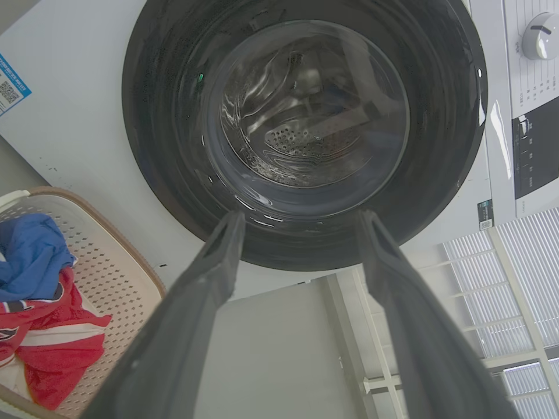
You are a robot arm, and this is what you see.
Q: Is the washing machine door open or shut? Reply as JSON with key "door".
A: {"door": "shut"}
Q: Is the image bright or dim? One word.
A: Dim
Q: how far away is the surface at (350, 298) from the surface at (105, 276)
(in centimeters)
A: 175.5 cm
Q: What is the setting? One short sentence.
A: It is a laundry area with a front-loading washing machine.
